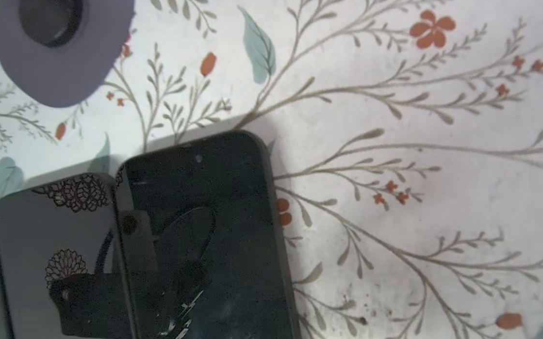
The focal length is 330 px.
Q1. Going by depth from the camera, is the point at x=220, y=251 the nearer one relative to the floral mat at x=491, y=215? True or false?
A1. false

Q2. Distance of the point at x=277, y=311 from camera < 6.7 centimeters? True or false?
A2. false

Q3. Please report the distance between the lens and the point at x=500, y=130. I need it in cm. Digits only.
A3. 11.1

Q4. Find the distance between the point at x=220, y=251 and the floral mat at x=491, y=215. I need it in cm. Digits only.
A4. 10.3

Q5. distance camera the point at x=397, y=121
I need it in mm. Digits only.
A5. 122

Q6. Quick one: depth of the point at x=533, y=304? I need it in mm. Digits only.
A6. 103

